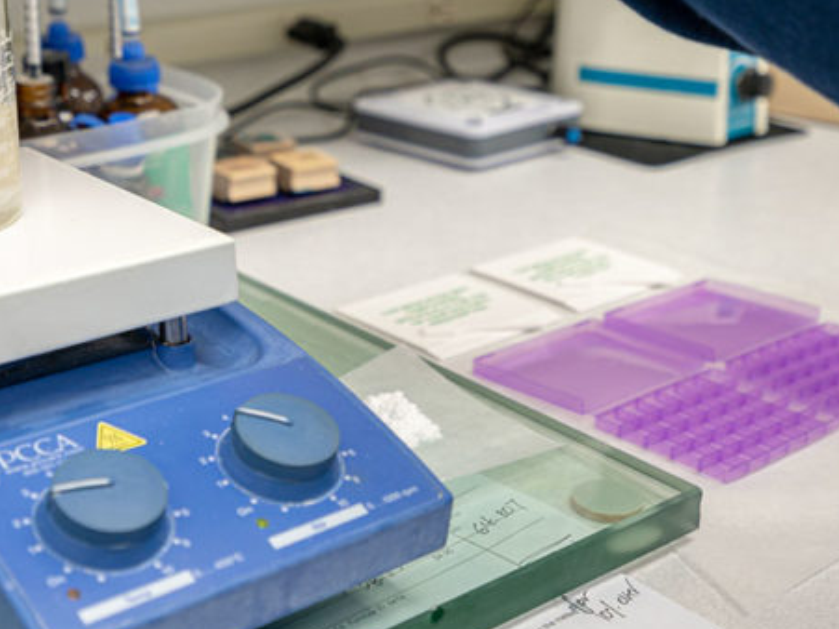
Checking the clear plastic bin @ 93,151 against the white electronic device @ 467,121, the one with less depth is the clear plastic bin.
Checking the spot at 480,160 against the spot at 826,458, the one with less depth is the spot at 826,458.
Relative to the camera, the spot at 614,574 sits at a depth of 936mm.
